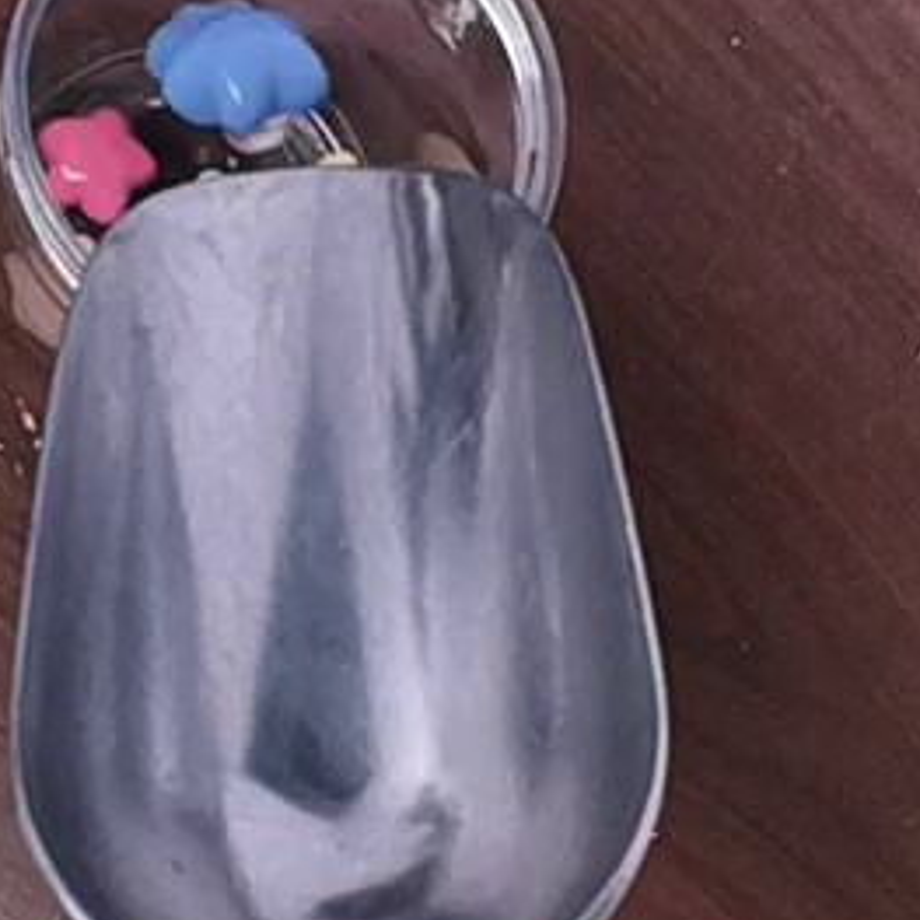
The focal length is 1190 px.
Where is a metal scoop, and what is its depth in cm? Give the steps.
Location: (348, 722)
Edges: (19, 738), (662, 738)
Size in pixels = 662 − 19 = 643 px
Actual size ≈ 5.6 cm
Depth = focal length × actual size ÷ size in pixels = 1190 × 5.6 ÷ 643 = 10.4 cm
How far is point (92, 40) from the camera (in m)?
0.167
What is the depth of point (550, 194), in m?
0.176
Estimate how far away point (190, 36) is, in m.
0.172
